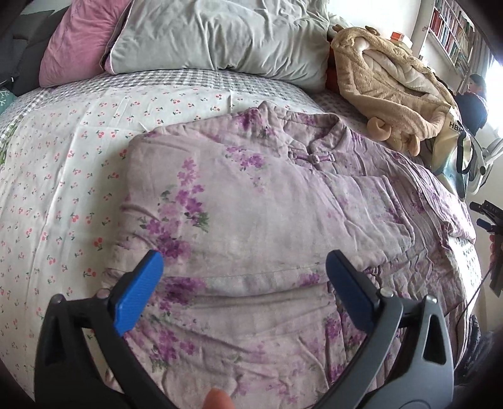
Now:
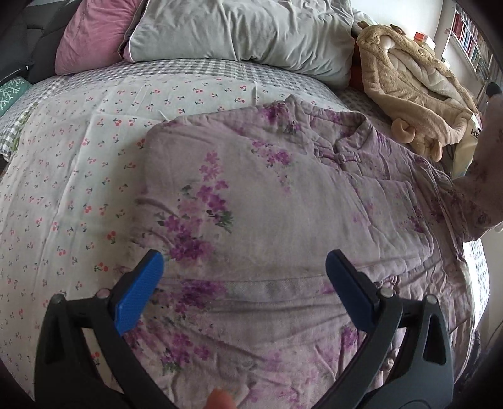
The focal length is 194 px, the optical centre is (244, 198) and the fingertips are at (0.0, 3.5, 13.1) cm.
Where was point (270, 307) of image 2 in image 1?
[250, 301]
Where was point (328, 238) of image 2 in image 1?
[302, 233]
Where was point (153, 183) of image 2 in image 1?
[136, 191]
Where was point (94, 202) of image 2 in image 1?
[81, 211]
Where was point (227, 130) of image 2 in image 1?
[203, 137]
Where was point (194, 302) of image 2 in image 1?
[177, 299]
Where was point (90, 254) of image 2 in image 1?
[79, 261]
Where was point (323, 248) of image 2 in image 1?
[297, 242]
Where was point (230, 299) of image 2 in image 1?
[211, 295]
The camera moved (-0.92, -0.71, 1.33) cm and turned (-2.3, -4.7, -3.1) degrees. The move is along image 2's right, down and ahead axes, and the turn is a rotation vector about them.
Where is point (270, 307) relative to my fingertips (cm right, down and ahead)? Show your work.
Same point in image 1: (250, 301)
Lens distortion: too large to triangulate
Depth by eye ~ 14.9 cm
Right of the camera ~ 2.3 cm
Down from the camera ~ 9.5 cm
From the fingertips = (right, down, depth) - fingertips = (2.3, 9.5, 14.9) - (0.0, 3.5, 13.1) = (2.3, 6.0, 1.8) cm
Would closing now pinch that exact spot? no
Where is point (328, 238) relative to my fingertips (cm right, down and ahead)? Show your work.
Same point in image 1: (302, 233)
Lens distortion: too large to triangulate
Depth by eye ~ 18.4 cm
Right of the camera ~ 8.7 cm
Down from the camera ~ 4.1 cm
From the fingertips = (right, down, depth) - fingertips = (8.7, 4.1, 18.4) - (0.0, 3.5, 13.1) = (8.7, 0.6, 5.3) cm
Would closing now pinch that exact spot? no
